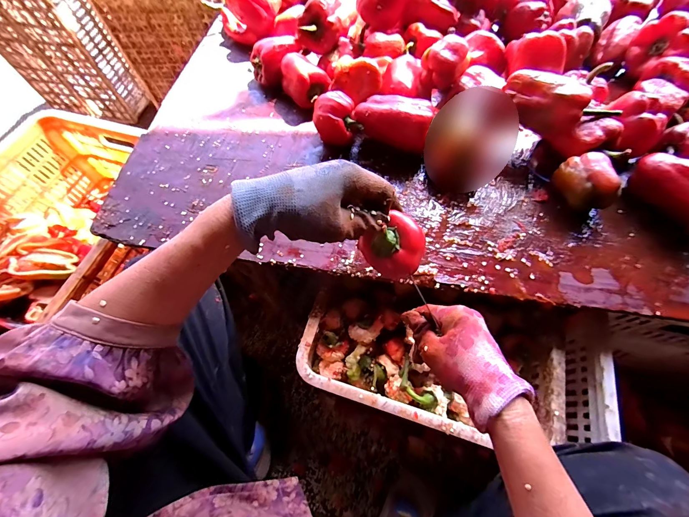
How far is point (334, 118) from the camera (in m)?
0.463
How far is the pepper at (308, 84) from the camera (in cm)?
53.9
